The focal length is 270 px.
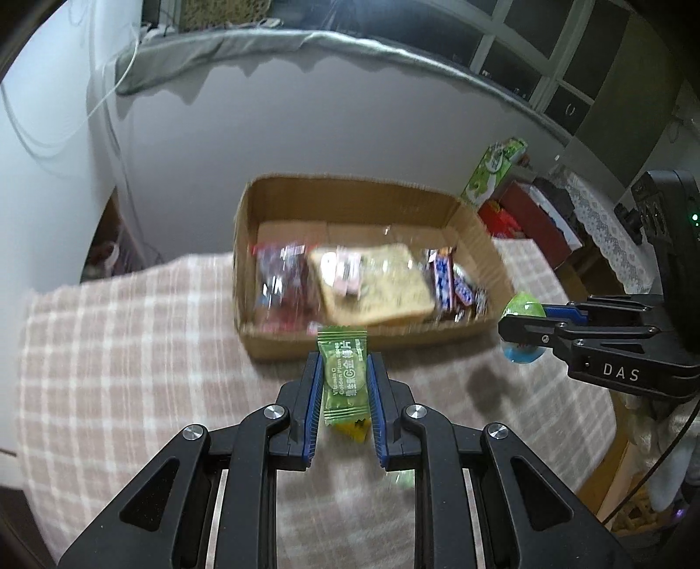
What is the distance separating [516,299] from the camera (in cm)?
16.4

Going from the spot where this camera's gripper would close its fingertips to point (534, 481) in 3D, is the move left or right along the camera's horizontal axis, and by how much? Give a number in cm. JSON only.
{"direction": "right", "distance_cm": 5.0}

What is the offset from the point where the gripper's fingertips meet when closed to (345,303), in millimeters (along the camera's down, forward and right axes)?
(-25, 86, 1)

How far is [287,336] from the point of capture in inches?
6.45

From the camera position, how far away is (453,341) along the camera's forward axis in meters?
0.264

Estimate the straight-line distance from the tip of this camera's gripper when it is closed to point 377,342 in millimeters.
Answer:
73

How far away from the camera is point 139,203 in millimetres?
534

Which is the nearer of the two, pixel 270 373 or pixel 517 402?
pixel 270 373

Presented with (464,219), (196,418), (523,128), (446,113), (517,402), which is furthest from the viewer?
(523,128)

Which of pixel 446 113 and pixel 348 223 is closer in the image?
pixel 348 223

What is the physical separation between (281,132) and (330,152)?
145mm

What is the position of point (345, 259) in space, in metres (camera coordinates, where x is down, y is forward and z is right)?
(-0.026, 0.224, 0.001)

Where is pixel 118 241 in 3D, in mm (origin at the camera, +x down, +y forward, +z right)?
(-131, 518, -598)

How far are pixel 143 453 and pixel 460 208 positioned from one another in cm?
42.3

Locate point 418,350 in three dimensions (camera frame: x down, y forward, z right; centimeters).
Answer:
(5.8, 25.0, 7.2)

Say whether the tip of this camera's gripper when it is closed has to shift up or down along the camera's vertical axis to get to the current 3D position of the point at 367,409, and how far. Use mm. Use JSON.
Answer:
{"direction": "down", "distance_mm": 21}

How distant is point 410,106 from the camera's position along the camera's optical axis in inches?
21.92

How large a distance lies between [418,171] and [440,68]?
0.351m

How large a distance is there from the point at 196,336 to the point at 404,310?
0.591ft

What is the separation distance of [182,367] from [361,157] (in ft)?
2.181

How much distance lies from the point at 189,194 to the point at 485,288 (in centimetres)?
69.0

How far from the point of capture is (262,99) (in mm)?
452

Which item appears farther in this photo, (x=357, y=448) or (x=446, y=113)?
(x=446, y=113)

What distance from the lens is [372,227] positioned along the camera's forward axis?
1.052 ft

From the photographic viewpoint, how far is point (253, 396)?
19.5cm

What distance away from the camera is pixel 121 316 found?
195 millimetres

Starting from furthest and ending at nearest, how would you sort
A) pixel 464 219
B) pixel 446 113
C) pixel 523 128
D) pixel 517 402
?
pixel 523 128
pixel 446 113
pixel 464 219
pixel 517 402
